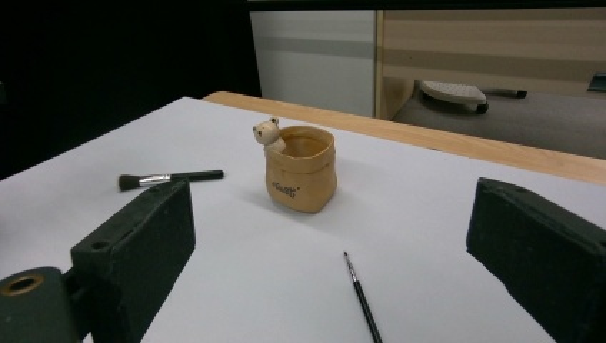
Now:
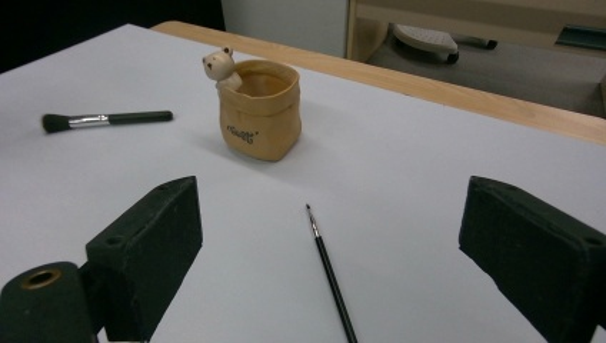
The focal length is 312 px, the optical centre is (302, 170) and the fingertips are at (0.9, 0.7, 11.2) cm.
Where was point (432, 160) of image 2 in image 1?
[461, 210]
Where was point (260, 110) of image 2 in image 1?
[302, 169]
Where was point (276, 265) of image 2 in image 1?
[317, 307]
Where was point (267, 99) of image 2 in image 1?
[308, 159]
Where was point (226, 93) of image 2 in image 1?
[272, 155]
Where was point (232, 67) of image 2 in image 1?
[277, 134]
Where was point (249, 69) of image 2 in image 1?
[291, 133]
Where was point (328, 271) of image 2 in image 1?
[366, 313]
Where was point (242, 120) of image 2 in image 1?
[285, 177]
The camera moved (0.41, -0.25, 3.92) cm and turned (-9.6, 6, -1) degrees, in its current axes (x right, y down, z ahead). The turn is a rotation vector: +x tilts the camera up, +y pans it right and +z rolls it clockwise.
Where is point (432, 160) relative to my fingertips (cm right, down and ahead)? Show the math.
In image 1: (461, 210)
Lens distortion: small, but there's too little parallax to triangulate reliably
Estimated depth ~ 31.6 cm
Right of the camera = (x - centre x) * depth / focal length = (432 - 302) * 31.6 / 312 = 13.2 cm
Down from the camera = (y - centre y) * depth / focal length = (160 - 170) * 31.6 / 312 = -1.0 cm
From the fingertips = (right, down, depth) - fingertips = (13.2, -1.0, 31.6) - (0.9, 0.7, 11.2) = (12.3, -1.7, 20.4) cm
Between the fingers? no
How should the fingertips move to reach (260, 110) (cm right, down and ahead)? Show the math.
In image 1: (302, 169)
Lens distortion: small
Corrected for the turn = (302, 169) rotated by (9.6, -6, 1) degrees = (269, 116)
Parallax in x = 269 - 260 = 9 px, too small to triangulate
Estimated depth ~ 27.3 cm
Right of the camera = (x - centre x) * depth / focal length = (260 - 302) * 27.3 / 312 = -3.7 cm
Down from the camera = (y - centre y) * depth / focal length = (110 - 170) * 27.3 / 312 = -5.2 cm
From the fingertips = (right, down, depth) - fingertips = (-3.7, -5.2, 27.3) - (0.9, 0.7, 11.2) = (-4.6, -5.9, 16.1) cm
Between the fingers? no
